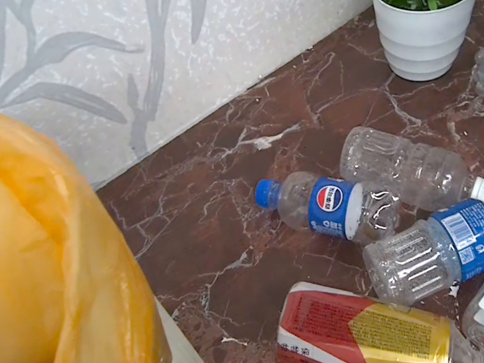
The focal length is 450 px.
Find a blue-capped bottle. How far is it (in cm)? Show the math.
Pixel: (343, 210)
Edge pixels: (256, 188), (397, 221)
Apparent size = sqrt((397 - 256)^2 + (221 - 188)^2) = 145 px
Actual size: about 15.9 cm
Depth = focal length * actual size / apparent size = 450 * 15.9 / 145 = 49.3 cm
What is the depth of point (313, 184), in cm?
47.1
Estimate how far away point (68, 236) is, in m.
0.167
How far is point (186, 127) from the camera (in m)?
0.662
